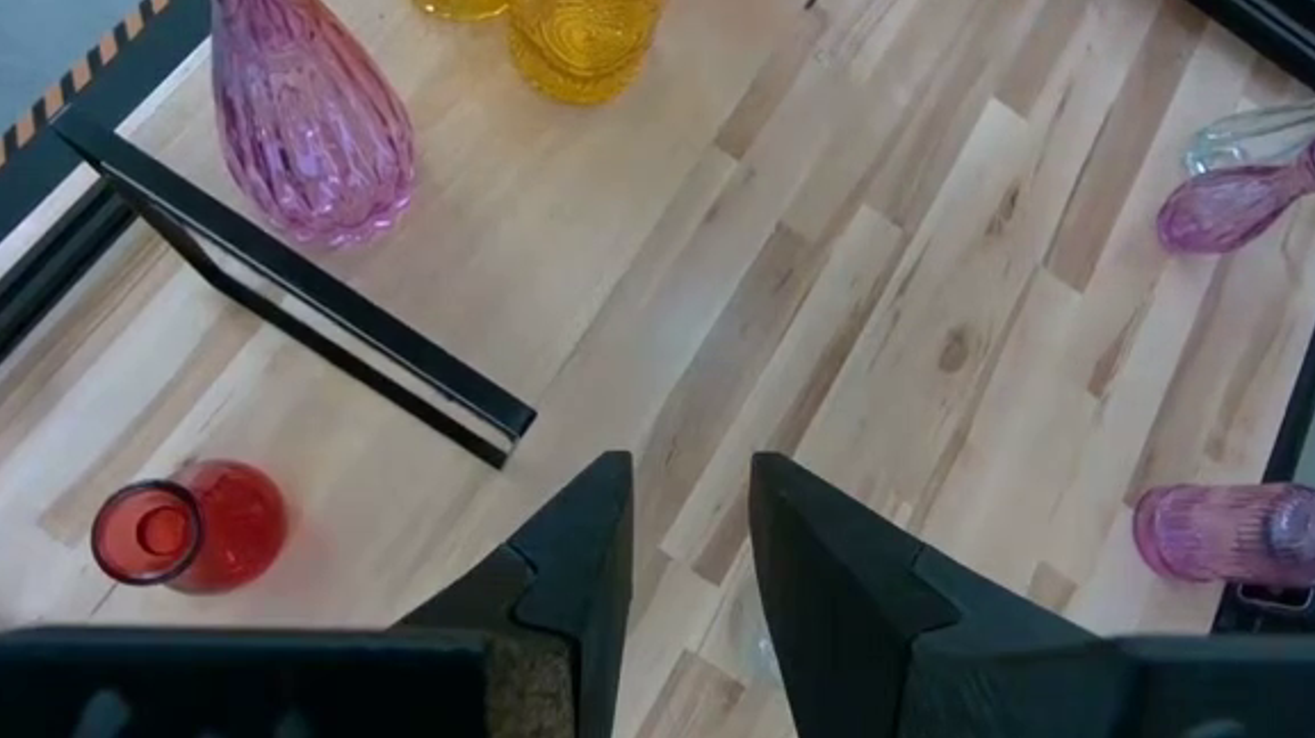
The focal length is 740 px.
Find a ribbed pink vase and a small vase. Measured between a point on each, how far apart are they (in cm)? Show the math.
Ribbed pink vase: at (306, 103), depth ≈ 23.1 cm
Small vase: at (1229, 203), depth ≈ 51.6 cm
Offset in the image plane ≈ 52.5 cm
Depth offset = 51.6 − 23.1 = 28.5 cm
Distance = √(offset in the image plane² + depth offset²) = √(52.5² + 28.5²) = 59.7 cm
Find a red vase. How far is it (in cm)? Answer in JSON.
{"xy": [190, 525], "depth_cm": 31.1}
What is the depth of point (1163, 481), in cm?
52.1
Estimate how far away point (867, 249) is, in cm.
51.5
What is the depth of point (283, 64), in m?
0.22
